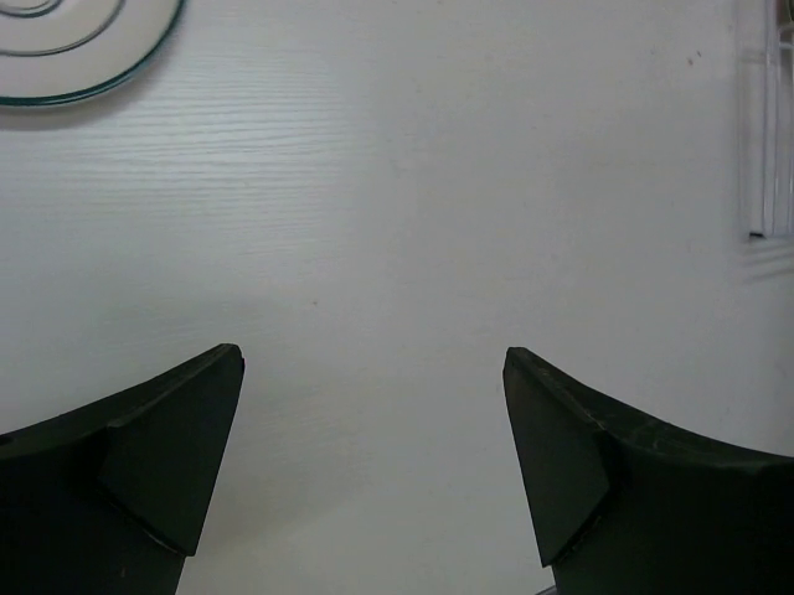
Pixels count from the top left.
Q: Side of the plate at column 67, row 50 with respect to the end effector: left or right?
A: Left.
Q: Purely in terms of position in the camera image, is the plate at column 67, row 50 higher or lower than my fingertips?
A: Higher.
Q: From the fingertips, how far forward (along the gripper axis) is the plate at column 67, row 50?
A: 18.4cm.
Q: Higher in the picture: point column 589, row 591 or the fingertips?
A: The fingertips.
